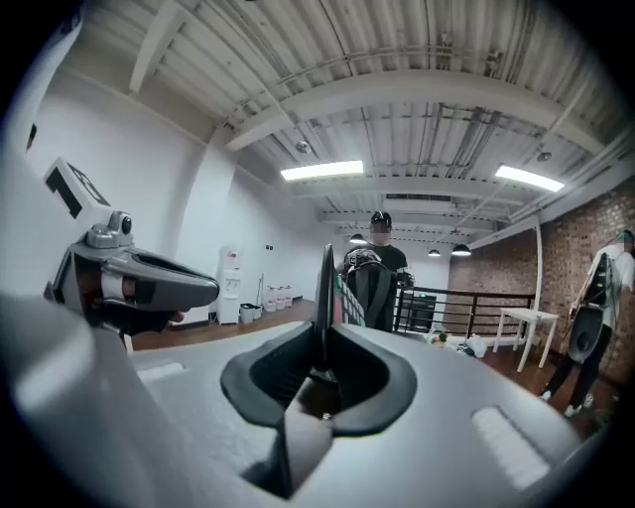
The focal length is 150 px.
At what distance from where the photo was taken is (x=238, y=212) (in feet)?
7.733

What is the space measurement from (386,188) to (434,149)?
1.029 metres

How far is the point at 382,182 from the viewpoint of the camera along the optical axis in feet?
8.161

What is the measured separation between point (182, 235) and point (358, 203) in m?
3.770

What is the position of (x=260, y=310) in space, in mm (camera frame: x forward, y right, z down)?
(2524, -1097, 1084)

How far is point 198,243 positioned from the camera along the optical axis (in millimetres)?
1615

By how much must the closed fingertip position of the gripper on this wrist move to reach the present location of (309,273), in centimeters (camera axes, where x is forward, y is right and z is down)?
(435.1, -33.3, 62.3)

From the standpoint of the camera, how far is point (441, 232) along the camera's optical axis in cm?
391.5

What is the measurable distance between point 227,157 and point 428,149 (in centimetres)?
285.3

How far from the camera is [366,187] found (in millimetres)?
2609

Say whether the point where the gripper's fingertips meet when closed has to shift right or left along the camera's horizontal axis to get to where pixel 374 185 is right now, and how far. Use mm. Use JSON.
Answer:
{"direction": "right", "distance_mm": 1011}

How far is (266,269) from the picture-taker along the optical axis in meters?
3.049

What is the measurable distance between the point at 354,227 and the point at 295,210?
236.0 centimetres

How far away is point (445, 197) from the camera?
228.0cm

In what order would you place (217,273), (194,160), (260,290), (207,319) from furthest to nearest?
(260,290) > (217,273) > (207,319) > (194,160)

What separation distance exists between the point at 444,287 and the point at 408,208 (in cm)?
319.2

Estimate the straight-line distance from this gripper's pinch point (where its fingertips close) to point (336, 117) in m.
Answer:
2.159

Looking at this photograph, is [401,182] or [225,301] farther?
[401,182]

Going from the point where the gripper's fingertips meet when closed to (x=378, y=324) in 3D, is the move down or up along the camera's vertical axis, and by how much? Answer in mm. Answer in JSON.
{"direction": "down", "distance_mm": 326}

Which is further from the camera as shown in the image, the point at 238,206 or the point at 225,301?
the point at 238,206

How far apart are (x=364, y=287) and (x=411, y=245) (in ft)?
15.725

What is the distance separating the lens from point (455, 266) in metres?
3.833

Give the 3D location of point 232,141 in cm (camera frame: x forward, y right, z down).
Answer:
(157.6, -118.2, -148.0)

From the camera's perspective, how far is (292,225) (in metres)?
3.625

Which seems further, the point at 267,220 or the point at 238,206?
the point at 267,220

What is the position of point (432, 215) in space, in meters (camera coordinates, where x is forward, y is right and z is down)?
(3.373, 2.965, -0.935)

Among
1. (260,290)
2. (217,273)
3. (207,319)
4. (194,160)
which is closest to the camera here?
(194,160)
